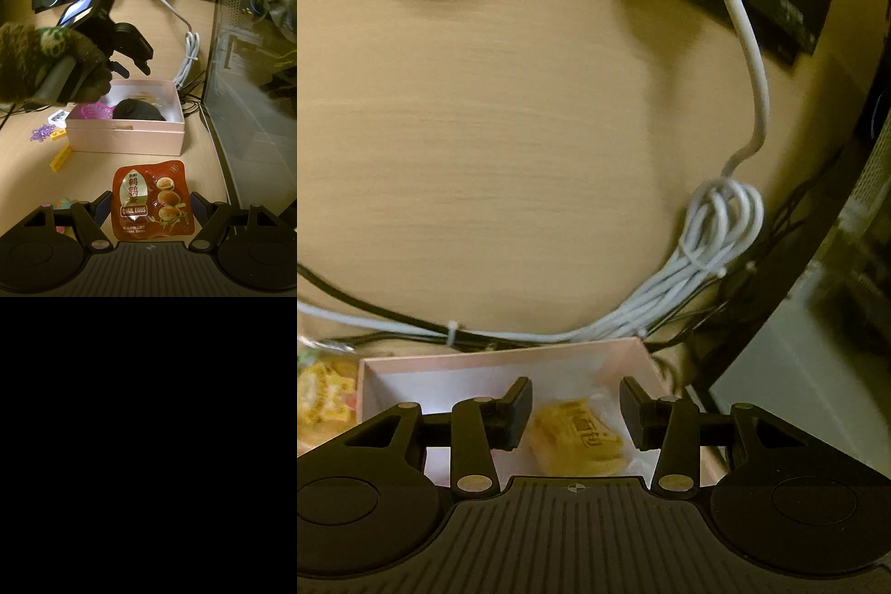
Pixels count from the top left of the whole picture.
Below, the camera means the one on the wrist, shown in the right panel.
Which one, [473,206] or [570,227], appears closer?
[473,206]

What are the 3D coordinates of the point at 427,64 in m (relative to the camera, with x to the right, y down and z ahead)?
(-0.083, -0.120, 0.132)

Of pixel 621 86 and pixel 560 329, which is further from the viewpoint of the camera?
pixel 560 329

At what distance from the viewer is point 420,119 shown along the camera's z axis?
152 mm

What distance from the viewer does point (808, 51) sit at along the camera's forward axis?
7.37 inches

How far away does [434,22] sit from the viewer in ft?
0.385

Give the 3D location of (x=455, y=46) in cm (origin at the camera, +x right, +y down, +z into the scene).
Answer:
(-6.8, -12.8, 13.2)

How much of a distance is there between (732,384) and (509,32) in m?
0.290

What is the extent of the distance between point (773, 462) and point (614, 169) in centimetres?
20.0

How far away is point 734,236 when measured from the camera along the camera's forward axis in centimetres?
22.1

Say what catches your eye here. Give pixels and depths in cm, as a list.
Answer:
- yellow packet [579,435]: 20.8 cm
- box [500,366]: 21.4 cm

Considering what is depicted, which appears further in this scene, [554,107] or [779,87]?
[779,87]

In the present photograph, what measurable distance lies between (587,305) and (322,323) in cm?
22.1

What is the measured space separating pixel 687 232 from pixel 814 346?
5.19 inches

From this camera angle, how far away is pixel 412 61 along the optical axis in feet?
0.418

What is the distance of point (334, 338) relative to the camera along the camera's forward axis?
21.9 centimetres

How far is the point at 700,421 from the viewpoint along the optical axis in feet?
0.297

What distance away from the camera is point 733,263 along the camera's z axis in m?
0.294
